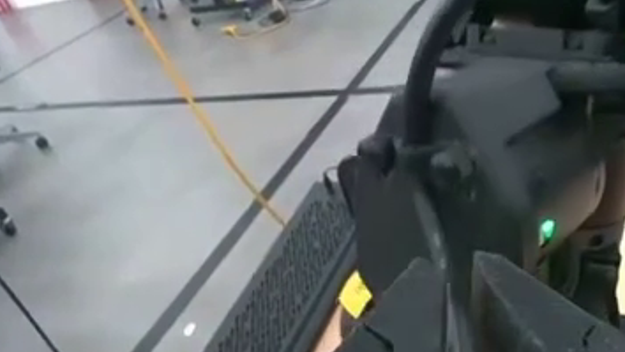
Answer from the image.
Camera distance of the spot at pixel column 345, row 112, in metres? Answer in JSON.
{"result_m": 2.687}

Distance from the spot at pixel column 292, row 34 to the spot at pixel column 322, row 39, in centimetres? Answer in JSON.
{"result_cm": 32.3}

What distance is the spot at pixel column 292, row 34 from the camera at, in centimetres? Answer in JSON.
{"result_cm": 378.2}

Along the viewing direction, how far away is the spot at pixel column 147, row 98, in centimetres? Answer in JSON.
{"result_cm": 359.1}

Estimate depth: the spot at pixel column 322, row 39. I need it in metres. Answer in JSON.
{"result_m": 3.536}

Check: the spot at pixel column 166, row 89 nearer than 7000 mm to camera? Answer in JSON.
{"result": true}

